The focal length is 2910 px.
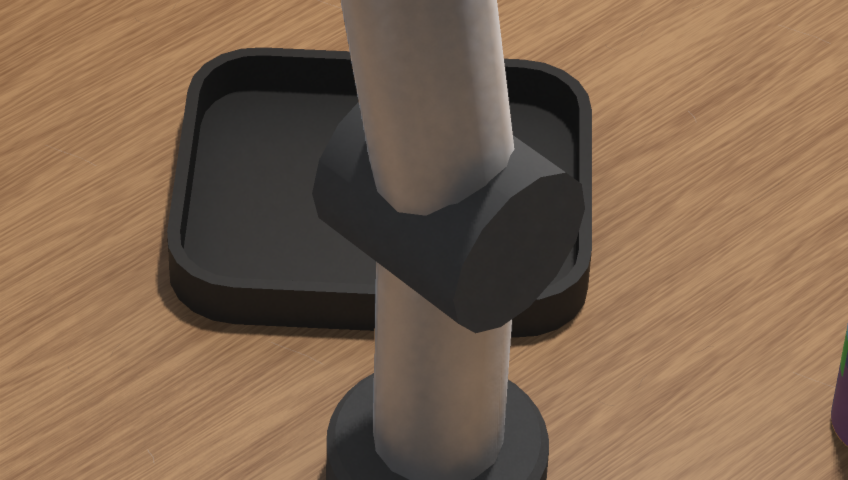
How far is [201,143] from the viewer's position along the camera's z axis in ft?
4.98

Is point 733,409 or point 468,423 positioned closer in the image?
point 468,423

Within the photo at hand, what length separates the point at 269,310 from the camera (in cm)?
142.5

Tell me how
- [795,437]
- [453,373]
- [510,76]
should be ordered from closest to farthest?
[453,373] < [795,437] < [510,76]

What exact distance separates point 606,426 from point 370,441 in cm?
12.5

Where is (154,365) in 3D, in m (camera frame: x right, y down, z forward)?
(-0.131, 0.061, 1.412)

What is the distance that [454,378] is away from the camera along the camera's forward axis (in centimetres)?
126.7

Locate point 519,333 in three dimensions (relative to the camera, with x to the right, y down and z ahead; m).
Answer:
(0.047, 0.046, 1.430)

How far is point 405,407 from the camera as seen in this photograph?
1.29 m

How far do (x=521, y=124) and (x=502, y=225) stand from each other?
1.156ft

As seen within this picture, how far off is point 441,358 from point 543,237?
0.257 ft

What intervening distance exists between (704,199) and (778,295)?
75 millimetres

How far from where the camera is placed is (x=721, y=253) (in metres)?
1.48

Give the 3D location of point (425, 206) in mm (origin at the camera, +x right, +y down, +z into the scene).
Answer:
(1, -14, 1186)

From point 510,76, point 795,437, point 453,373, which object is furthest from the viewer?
point 510,76

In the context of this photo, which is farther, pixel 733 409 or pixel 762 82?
pixel 762 82

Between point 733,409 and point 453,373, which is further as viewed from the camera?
point 733,409

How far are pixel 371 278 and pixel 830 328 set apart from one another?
0.751 feet

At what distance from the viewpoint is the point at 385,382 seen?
4.231ft

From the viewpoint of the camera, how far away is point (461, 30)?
1.11 meters

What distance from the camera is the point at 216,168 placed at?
4.937ft

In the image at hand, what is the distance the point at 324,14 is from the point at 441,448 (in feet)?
1.22

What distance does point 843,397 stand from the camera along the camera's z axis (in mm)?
1368
